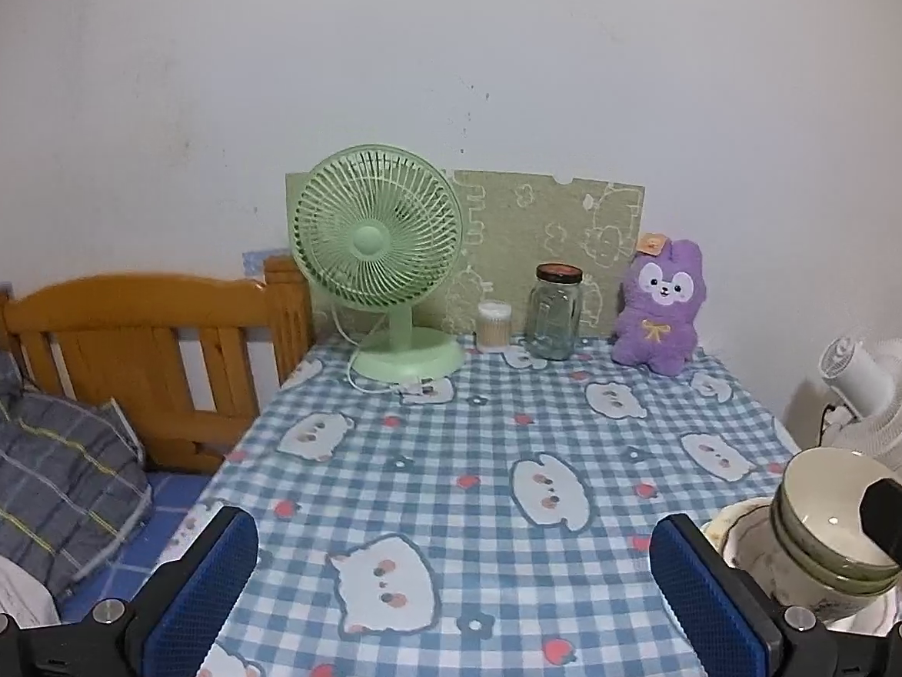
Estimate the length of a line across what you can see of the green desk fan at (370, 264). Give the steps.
Actual size ≈ 19.8 cm
Opposite edges: (298, 265), (453, 264)
Size in the image = √((453 − 298)² + (265 − 264)²) = 155 px
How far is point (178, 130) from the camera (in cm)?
66.0
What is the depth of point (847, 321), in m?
0.753
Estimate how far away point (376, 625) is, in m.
0.311
